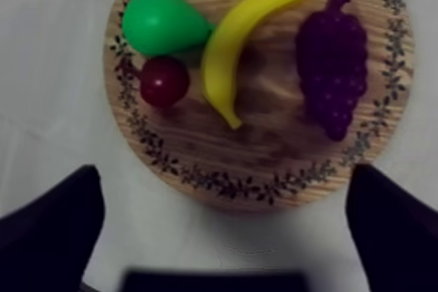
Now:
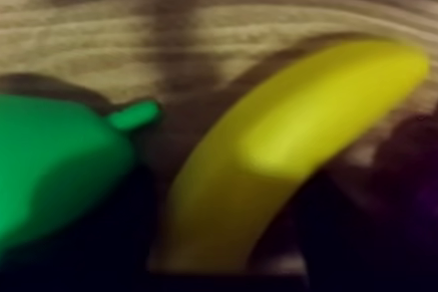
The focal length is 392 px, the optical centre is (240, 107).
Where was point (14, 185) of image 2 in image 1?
[172, 7]
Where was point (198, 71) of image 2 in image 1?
out of view
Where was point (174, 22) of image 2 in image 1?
out of view
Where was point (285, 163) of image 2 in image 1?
[256, 7]
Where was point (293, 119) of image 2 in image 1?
out of view
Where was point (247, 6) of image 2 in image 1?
out of view
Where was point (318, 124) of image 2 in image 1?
out of view
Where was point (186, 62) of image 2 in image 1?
out of view
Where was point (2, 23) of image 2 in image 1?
out of view
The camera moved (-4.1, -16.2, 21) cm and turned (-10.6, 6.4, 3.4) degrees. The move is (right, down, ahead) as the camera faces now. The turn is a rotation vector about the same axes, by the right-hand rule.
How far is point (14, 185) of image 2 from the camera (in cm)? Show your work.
Match in image 1: (172, 7)
Lens distortion: too large to triangulate
Depth ~ 9.1 cm
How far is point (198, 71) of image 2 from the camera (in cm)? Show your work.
Match in image 1: out of view, so can't triangulate
Depth ~ 13.5 cm
